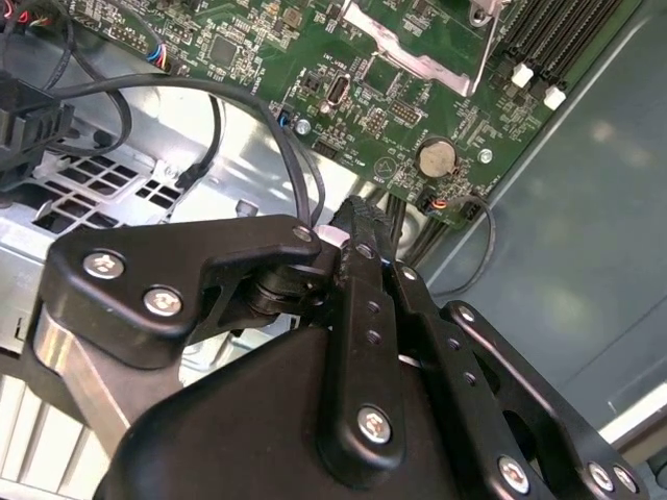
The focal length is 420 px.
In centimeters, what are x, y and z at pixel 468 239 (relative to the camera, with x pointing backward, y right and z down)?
(-24.0, 7.9, -0.5)

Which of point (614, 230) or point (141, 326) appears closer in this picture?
point (141, 326)

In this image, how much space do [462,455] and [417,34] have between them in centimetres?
19.0

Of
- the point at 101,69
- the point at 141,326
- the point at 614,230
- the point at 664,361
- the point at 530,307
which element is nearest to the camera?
the point at 141,326

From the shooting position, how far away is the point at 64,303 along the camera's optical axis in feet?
0.214

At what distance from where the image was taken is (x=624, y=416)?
4.37 inches

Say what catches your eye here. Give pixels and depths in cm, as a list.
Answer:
- round coin battery (437,157): 22.1 cm

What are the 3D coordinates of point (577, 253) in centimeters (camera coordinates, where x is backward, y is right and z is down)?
(-16.1, 9.7, 0.2)

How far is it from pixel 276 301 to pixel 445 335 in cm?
4.3

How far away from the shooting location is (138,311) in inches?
2.55

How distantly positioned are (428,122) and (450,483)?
0.613ft

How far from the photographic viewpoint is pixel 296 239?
0.110 m

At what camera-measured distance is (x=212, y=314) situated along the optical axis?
3.72 inches

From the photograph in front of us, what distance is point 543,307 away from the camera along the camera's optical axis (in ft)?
0.537

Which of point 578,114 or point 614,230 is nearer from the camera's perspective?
point 614,230

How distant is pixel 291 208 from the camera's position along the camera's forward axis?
0.258m

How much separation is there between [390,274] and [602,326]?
0.073 m

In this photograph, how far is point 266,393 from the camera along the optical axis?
0.067 m
